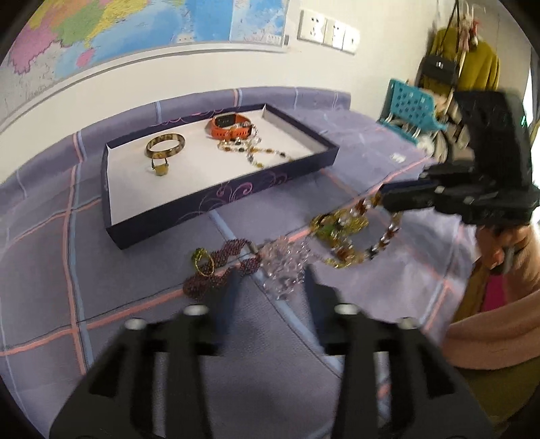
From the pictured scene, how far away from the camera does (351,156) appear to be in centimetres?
32.5

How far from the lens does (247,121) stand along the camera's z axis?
0.322 meters

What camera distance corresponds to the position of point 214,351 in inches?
2.55

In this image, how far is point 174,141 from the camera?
282 mm

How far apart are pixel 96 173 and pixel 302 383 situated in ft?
1.130

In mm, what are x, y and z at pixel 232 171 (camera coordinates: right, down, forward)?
(-48, -57, 249)

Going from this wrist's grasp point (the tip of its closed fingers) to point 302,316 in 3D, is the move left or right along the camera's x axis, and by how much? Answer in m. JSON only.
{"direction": "right", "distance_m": 0.024}

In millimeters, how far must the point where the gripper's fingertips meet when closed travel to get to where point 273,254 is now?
48

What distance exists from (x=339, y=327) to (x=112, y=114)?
0.436 meters

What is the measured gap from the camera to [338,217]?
0.208m

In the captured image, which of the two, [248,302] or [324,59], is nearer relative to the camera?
[248,302]

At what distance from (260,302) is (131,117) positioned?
1.212 ft

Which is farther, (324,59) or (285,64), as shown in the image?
(324,59)

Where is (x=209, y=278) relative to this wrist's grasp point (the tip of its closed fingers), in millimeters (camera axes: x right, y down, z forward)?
(-48, 13, 24)

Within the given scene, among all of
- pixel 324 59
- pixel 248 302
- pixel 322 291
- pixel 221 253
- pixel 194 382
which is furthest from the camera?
pixel 324 59

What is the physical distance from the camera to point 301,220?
0.212 metres

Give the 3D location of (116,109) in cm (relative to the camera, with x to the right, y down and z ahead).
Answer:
(-28.2, -19.7, 26.0)

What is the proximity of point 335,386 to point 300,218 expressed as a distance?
16.2 cm

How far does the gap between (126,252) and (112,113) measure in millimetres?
292

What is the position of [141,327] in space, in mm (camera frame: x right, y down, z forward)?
(-51, 43, 61)

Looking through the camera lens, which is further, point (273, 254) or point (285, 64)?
point (285, 64)

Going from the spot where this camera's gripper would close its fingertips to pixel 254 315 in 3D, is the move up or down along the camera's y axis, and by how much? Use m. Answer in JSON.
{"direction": "down", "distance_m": 0.037}

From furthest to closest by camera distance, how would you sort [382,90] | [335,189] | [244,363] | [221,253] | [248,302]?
[382,90]
[335,189]
[221,253]
[248,302]
[244,363]

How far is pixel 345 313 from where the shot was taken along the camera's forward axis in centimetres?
7.5

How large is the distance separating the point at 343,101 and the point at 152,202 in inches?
25.27

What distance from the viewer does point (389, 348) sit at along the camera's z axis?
0.060m

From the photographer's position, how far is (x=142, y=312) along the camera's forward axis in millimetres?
125
